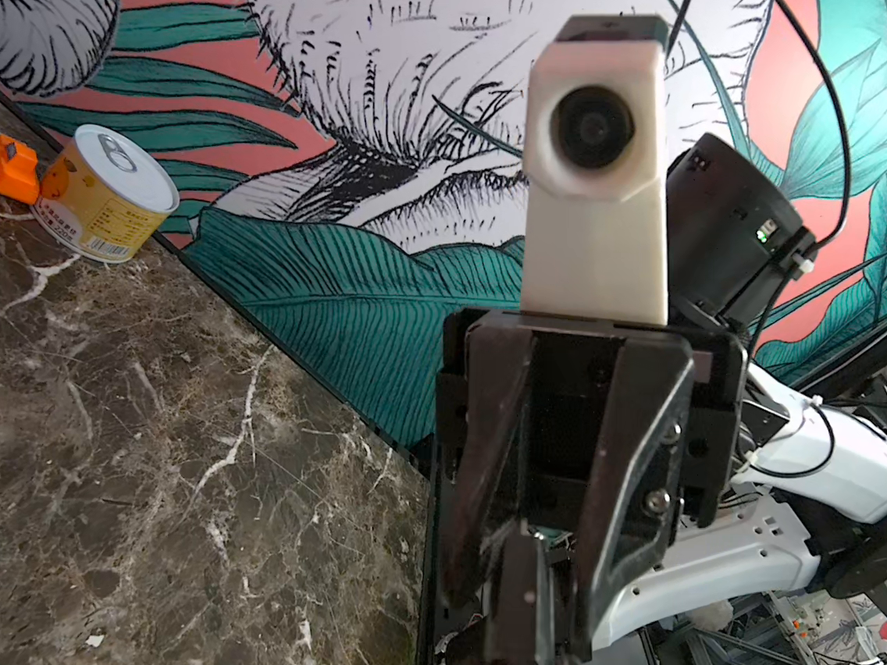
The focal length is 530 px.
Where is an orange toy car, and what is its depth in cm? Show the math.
Location: (5, 167)
Opposite edges: (6, 136), (8, 197)
Apparent size = sqrt((8 - 6)^2 + (197 - 136)^2) = 61 px
Actual size ≈ 4.2 cm
Depth = focal length * actual size / apparent size = 530 * 4.2 / 61 = 36.5 cm
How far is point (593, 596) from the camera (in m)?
0.106
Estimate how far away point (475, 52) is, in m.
0.510
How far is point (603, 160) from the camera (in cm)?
14.1
